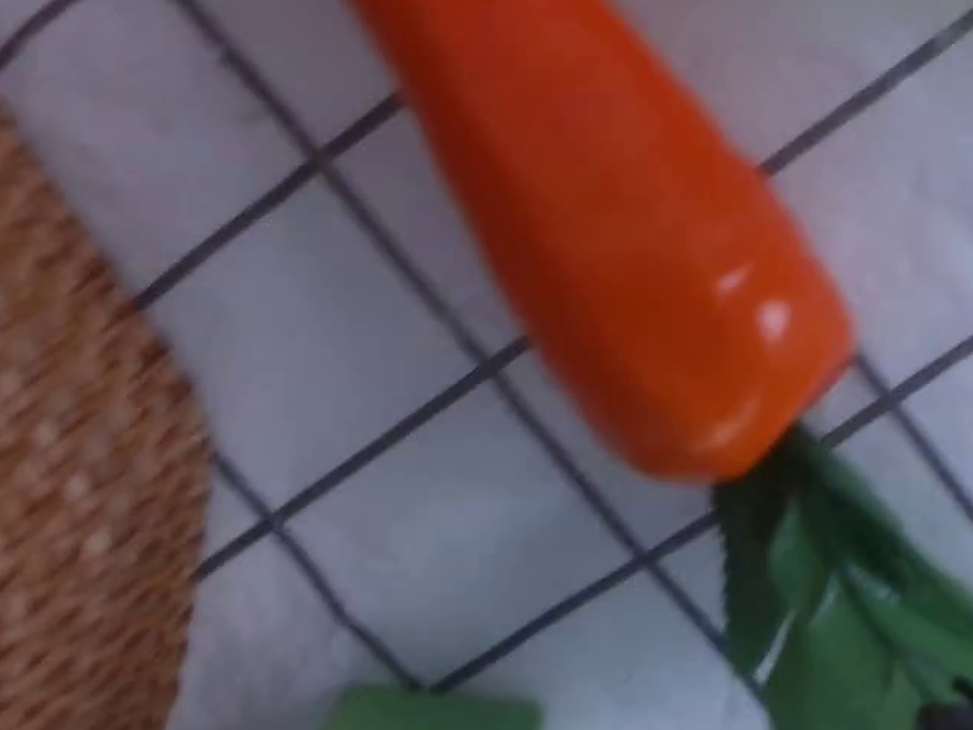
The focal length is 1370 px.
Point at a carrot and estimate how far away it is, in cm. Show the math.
Location: (676, 298)
Edges: (469, 216), (676, 79)
Span in pixels = sqrt((676 - 469)^2 + (216 - 79)^2) = 248 px
Physical span: about 3.3 cm
Depth = focal length * physical span / span in pixels = 1370 * 3.3 / 248 = 18.2 cm
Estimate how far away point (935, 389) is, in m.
0.212
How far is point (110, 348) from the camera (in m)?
0.209
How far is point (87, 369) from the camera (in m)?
0.200
